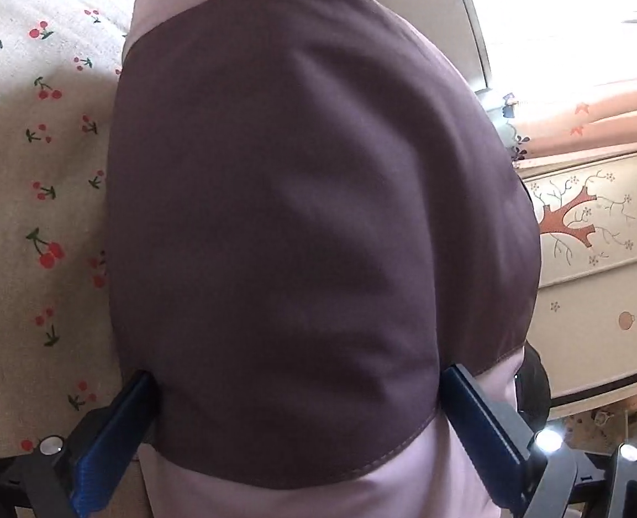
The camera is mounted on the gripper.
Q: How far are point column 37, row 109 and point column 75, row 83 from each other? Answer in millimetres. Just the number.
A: 44
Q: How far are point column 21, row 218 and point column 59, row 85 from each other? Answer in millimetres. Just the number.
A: 111
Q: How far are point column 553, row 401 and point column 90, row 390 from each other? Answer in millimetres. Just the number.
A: 1782
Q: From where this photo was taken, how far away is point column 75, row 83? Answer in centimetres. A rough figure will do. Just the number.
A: 18
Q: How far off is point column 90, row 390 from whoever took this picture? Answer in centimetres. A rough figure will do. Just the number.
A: 16
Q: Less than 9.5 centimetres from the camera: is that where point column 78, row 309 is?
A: No
